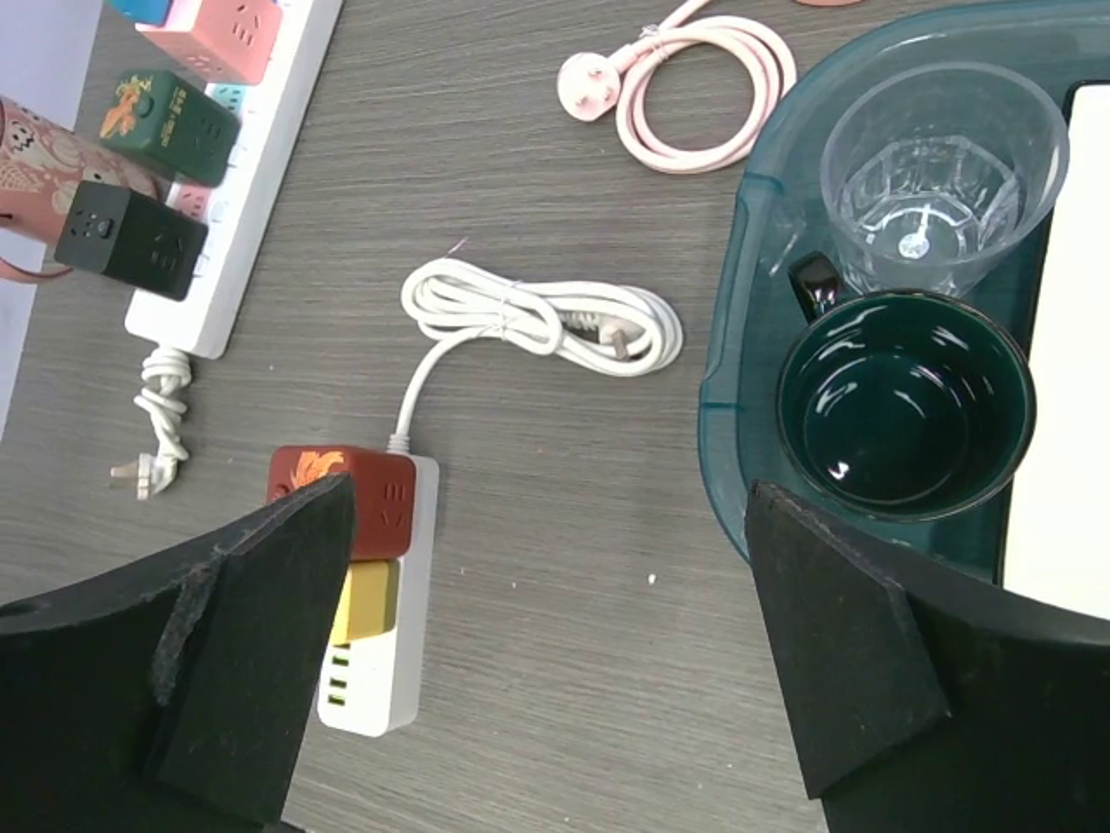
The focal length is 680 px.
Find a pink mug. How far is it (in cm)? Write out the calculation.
Pixel: (47, 160)
Edge pixels: (32, 236), (82, 139)
Span in the image = √((82 − 32)² + (236 − 139)²) = 109 px
Actual span ≈ 8.0 cm
Depth = focal length × actual span ÷ span in the image = 680 × 8.0 ÷ 109 = 49.9 cm
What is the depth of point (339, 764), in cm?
41.3
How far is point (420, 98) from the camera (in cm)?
47.0
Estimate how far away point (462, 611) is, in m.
0.399
